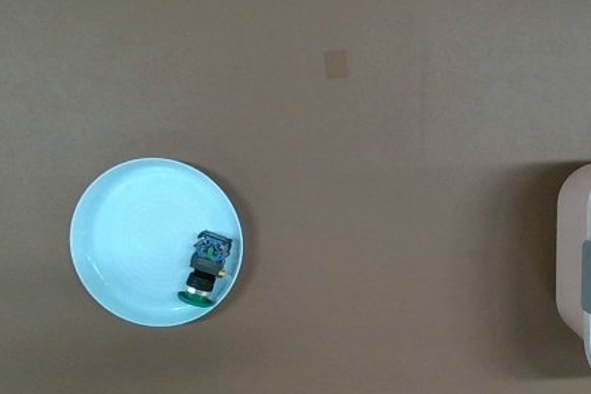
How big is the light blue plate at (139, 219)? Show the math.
True span ≈ 18.5 cm
Edges: (70, 242), (242, 242)
Apparent span = 242 - 70 = 172 px
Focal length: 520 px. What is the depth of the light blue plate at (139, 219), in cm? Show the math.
Distance = focal length × true span / apparent span = 520 × 18.5 / 172 = 55.9 cm
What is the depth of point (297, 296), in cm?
59.4
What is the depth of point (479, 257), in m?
0.595
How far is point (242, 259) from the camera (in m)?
0.565
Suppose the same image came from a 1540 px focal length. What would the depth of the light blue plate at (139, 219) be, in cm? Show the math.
Distance = focal length × true span / apparent span = 1540 × 18.5 / 172 = 165.6 cm
